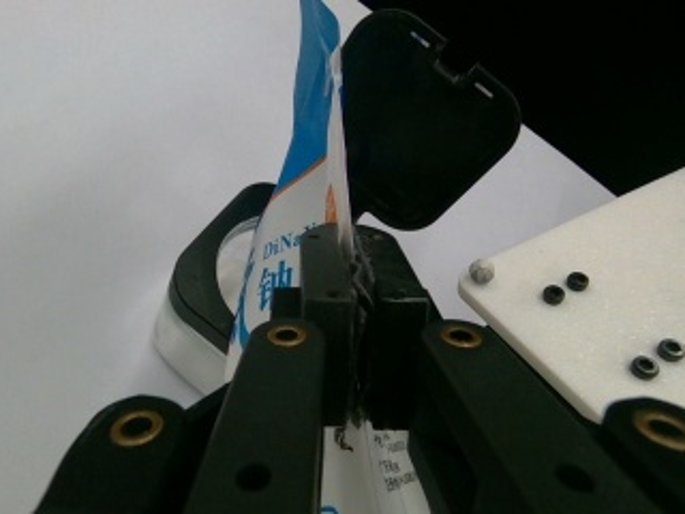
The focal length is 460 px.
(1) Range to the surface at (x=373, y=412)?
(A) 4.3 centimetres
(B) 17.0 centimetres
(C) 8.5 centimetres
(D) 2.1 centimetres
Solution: (C) 8.5 centimetres
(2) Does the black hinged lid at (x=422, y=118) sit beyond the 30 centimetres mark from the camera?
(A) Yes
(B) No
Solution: (B) No
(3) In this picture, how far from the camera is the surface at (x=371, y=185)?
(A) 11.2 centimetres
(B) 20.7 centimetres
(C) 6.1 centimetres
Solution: (B) 20.7 centimetres
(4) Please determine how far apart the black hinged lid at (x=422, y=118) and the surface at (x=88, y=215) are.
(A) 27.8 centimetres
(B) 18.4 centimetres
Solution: (B) 18.4 centimetres
